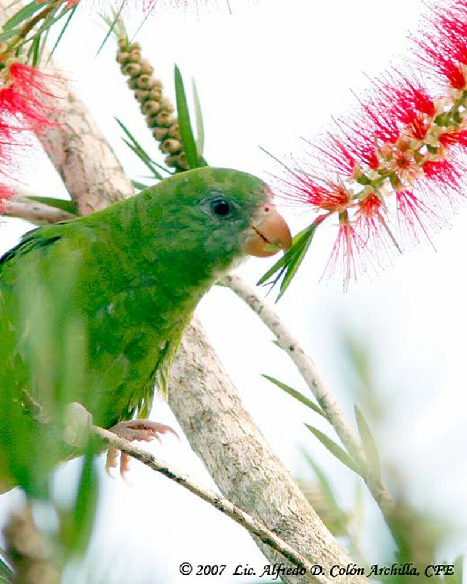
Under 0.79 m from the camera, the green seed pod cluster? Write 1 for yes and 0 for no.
1
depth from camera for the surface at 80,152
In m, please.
approx. 0.44 m
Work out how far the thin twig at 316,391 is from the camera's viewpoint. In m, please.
approx. 0.40 m
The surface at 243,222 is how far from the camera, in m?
approx. 0.42 m
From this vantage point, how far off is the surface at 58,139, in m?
approx. 0.44 m
